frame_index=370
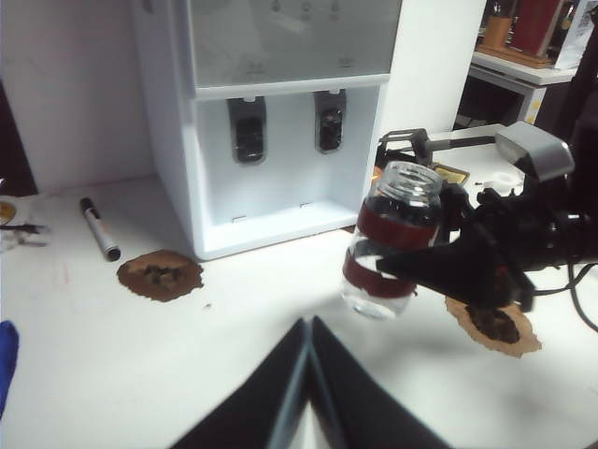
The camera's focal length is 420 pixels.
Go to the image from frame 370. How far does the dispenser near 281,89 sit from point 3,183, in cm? 47.7 centimetres.
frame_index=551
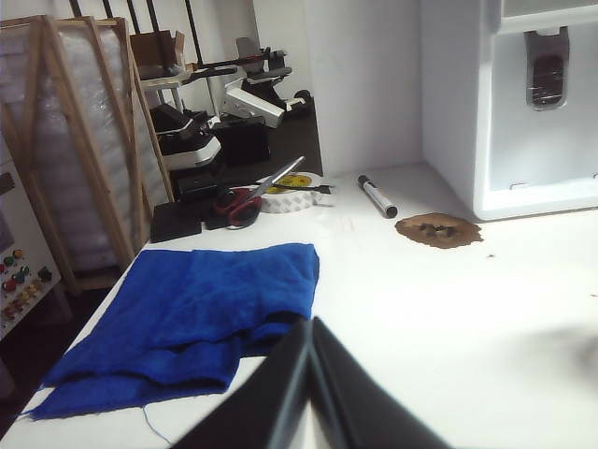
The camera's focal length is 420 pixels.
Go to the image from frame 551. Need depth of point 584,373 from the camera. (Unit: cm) 30.7 centimetres.
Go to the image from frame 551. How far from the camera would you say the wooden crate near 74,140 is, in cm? 195.1 centimetres.
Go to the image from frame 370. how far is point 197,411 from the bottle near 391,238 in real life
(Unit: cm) 23.5 centimetres.
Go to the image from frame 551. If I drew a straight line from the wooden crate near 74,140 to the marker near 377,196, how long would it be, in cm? 180.7 centimetres.
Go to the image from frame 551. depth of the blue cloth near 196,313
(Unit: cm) 39.7 centimetres.
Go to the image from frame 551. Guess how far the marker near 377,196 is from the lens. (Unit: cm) 61.9 centimetres.
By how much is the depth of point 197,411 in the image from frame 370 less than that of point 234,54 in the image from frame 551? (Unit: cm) 489.5 centimetres.
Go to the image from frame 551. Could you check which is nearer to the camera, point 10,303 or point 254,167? Point 10,303.
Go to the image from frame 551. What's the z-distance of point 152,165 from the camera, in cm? 268.9 centimetres.
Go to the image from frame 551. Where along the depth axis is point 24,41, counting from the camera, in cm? 174.9 centimetres.
